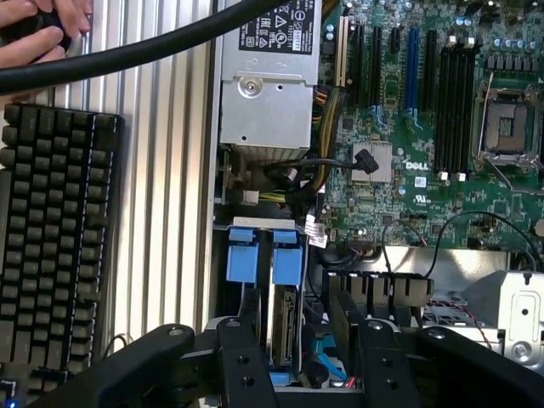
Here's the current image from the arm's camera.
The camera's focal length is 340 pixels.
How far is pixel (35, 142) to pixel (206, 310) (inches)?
11.4 in
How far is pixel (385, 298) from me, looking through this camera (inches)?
12.3 in
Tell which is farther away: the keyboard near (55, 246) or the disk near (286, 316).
The keyboard
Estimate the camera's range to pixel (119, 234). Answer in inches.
15.9 in
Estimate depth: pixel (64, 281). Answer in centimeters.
36.4 cm
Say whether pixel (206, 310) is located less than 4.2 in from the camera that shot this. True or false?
False
